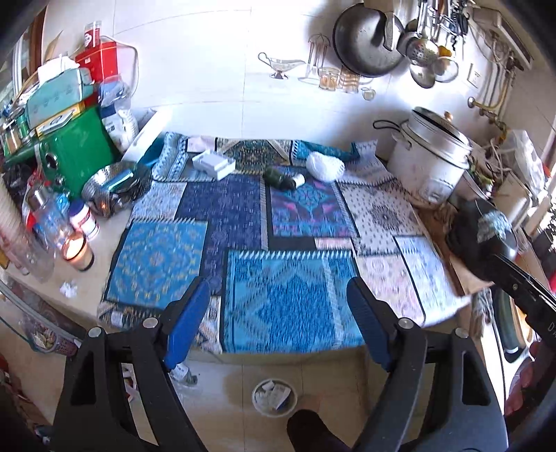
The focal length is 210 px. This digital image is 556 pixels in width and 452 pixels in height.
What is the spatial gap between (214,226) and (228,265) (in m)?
0.10

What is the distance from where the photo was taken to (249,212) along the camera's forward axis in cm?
44.4

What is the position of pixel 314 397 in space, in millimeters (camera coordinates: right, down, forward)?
(159, 754, 703)

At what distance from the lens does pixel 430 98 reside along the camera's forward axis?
475 mm

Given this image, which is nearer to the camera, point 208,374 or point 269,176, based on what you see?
point 269,176

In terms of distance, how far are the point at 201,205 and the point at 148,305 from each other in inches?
9.40

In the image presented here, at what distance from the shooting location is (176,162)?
20.00 inches

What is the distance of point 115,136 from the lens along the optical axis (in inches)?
14.60

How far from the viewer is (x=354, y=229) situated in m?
0.45

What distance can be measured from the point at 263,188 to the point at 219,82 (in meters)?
0.31

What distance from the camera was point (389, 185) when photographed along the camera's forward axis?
547 mm

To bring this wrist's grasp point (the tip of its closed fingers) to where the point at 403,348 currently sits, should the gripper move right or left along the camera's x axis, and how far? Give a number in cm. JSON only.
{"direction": "right", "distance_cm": 4.4}

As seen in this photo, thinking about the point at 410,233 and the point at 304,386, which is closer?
the point at 410,233

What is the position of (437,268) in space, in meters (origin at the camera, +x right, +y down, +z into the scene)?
(0.368, 0.101, 0.389)

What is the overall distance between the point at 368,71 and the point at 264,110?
303 mm

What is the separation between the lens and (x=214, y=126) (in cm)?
54.0

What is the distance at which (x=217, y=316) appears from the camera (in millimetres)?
293

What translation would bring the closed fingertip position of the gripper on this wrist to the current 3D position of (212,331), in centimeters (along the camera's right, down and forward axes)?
(-9.6, 12.1, 14.6)

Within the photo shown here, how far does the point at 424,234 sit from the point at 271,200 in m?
0.41

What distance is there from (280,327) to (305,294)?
71 millimetres

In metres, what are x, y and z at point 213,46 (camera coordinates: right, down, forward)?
(-0.159, -0.439, 0.372)

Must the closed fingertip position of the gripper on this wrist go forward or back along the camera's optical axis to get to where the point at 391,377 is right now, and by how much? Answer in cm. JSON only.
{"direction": "back", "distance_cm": 8.3}

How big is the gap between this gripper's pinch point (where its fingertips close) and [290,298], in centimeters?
21.6

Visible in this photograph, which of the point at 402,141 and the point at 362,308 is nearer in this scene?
the point at 362,308

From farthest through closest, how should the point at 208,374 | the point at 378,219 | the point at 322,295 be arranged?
the point at 208,374 → the point at 378,219 → the point at 322,295

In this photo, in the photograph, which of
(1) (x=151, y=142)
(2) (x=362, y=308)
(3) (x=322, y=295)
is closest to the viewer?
(2) (x=362, y=308)

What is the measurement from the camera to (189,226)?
39.7cm
